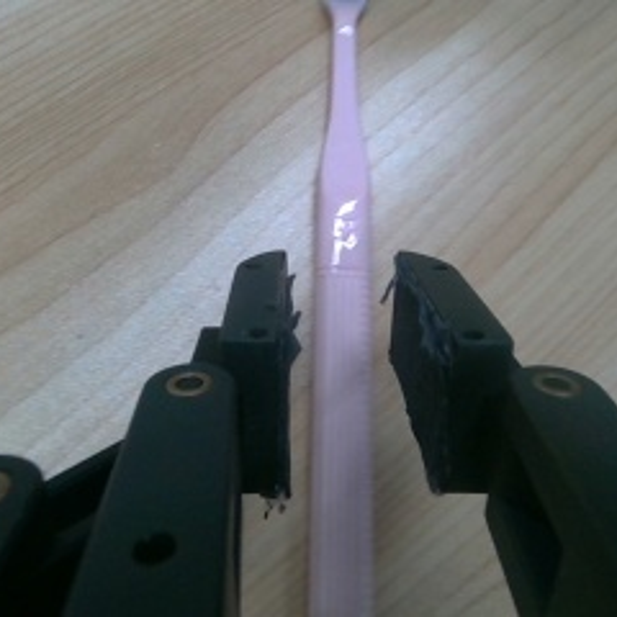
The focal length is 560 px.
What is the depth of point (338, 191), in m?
0.14
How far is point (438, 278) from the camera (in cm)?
9.5
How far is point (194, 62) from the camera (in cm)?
14.3
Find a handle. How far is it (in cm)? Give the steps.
Pixel: (343, 258)
Opposite edges: (314, 308), (368, 308)
Size in pixels = 368 − 314 = 54 px
True size ≈ 1.3 cm
Distance from the camera = focal length × true size ÷ size in pixels = 560 × 1.3 ÷ 54 = 13.5 cm
